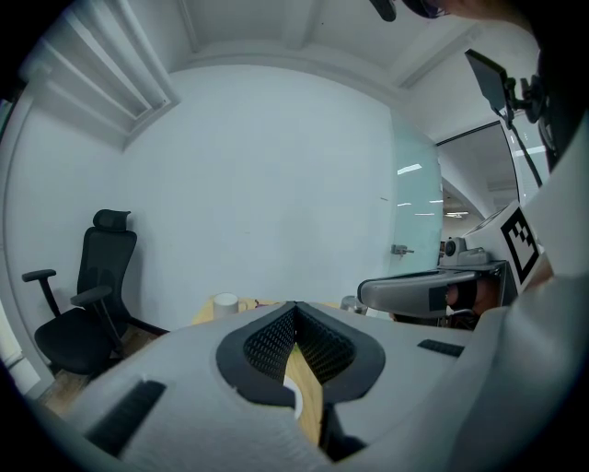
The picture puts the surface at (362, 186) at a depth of 0.99 m.
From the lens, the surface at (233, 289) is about 0.88 m away.
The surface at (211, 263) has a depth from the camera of 0.85 m.
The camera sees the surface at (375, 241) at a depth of 1.04 m.
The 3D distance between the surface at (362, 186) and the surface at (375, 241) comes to 0.45 m.
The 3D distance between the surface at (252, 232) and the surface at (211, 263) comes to 0.36 m.
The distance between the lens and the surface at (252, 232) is 0.88 m.
